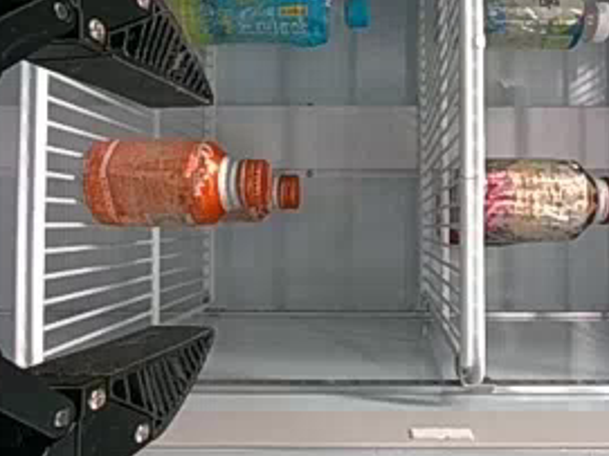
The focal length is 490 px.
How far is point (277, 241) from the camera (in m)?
0.665
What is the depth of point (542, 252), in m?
0.663
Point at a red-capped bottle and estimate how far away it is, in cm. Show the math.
Pixel: (540, 201)
Edge pixels: (558, 160), (558, 239)
Size in the image = 239 − 160 = 79 px
True size ≈ 6.0 cm
Distance = focal length × true size / size in the image = 490 × 6.0 / 79 = 37.2 cm
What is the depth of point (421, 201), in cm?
64.8
